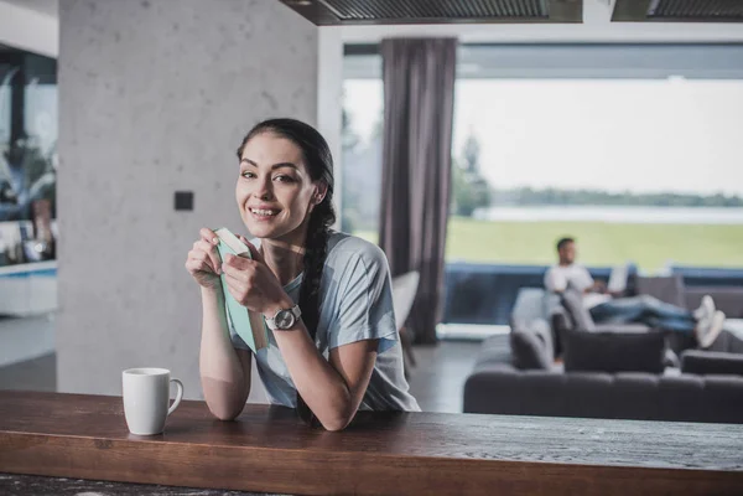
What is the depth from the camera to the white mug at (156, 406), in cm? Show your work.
Edge pixels: (152, 367), (152, 435)
Real span across the line of sight ≈ 12.6 cm
Apparent span = 435 − 367 = 68 px
Focal length ≈ 900 px
Distance from the camera = focal length × real span ÷ apparent span = 900 × 12.6 ÷ 68 = 166.8 cm
